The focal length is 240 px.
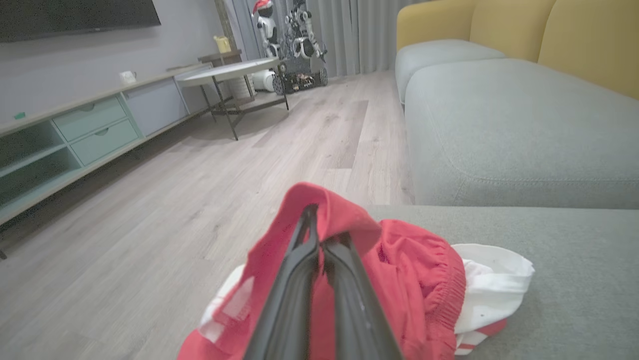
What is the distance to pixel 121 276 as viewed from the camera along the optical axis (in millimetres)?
843

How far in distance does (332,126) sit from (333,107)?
478 millimetres

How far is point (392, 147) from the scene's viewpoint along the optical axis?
1.35 meters

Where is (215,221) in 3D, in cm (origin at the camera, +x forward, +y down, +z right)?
(102.9, 12.9, -44.0)

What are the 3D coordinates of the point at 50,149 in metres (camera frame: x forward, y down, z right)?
(1.212, -0.220, -1.424)

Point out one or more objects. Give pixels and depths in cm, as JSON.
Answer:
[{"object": "red garment", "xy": [415, 280], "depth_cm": 16.8}, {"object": "low cabinet", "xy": [74, 135], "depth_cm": 131.0}, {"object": "round table", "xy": [229, 74], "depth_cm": 163.2}]

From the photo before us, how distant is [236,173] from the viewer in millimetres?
1369

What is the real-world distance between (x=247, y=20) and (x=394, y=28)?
6.502 feet

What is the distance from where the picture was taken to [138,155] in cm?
191.8

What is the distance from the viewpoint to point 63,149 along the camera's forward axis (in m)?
1.31

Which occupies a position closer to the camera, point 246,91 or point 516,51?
point 516,51

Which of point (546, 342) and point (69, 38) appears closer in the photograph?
point (546, 342)

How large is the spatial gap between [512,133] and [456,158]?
0.13 metres

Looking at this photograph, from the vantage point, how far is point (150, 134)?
1771 millimetres

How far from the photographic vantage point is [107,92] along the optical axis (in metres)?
1.45

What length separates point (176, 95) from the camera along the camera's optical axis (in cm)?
200.4

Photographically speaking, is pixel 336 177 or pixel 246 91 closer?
pixel 336 177

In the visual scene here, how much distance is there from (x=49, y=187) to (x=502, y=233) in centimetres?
189.1
